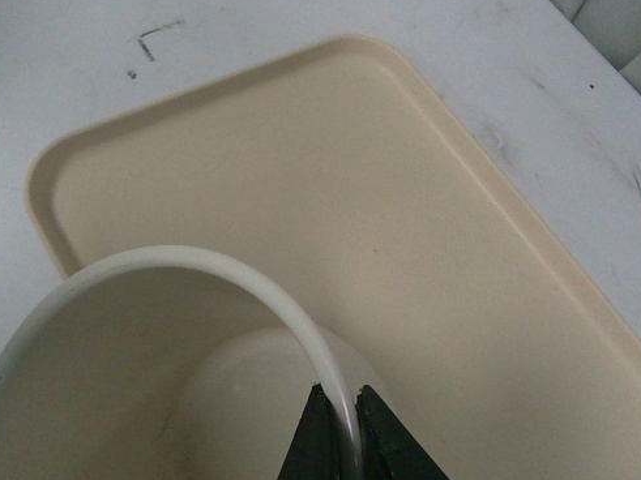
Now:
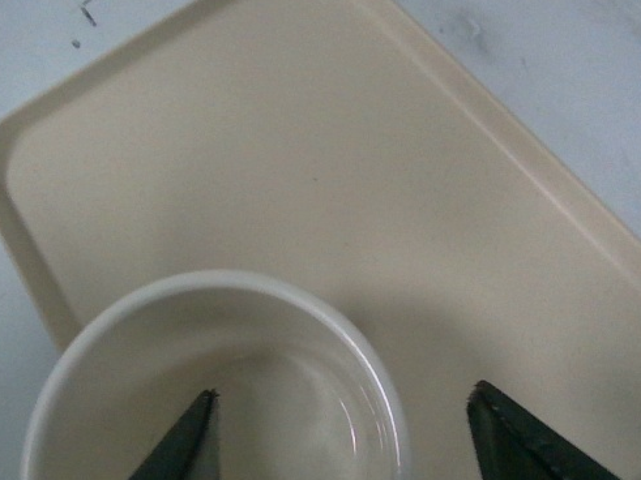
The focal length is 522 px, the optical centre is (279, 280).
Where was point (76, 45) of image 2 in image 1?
[132, 75]
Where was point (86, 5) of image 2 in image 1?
[144, 39]
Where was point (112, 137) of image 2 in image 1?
[173, 178]
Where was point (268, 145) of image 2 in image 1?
[329, 212]
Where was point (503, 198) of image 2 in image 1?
[529, 293]
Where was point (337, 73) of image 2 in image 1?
[390, 157]
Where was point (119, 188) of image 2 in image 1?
[180, 231]
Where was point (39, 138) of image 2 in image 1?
[92, 165]
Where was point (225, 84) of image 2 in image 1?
[288, 146]
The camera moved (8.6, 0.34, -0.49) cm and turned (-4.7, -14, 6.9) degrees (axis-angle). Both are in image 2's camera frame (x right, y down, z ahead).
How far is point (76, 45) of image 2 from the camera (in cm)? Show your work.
In image 1: (132, 75)
Lens distortion: small
With the camera's turn undone = (132, 75) rotated by (4.7, 14, -6.9) degrees = (235, 46)
Disparity in x = 235 - 76 = 159 px
Pixels from centre = 235 - 279 = -44 px
Depth = (focal length × move right - pixels from centre × move ahead) / disparity = (522 × 8.6 - (-44) × (-0.49)) / 159 = (4489.2 - 21.56) / 159 = 4467.64 / 159 = 28.1 cm
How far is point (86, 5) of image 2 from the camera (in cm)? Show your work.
In image 1: (144, 39)
Lens distortion: small
With the camera's turn undone = (144, 39) rotated by (4.7, 14, -6.9) degrees = (241, 6)
Disparity in x = 241 - 86 = 155 px
Pixels from centre = 241 - 279 = -38 px
Depth = (focal length × move right - pixels from centre × move ahead) / disparity = (522 × 8.6 - (-38) × (-0.49)) / 155 = (4489.2 - 18.62) / 155 = 4470.58 / 155 = 28.8 cm
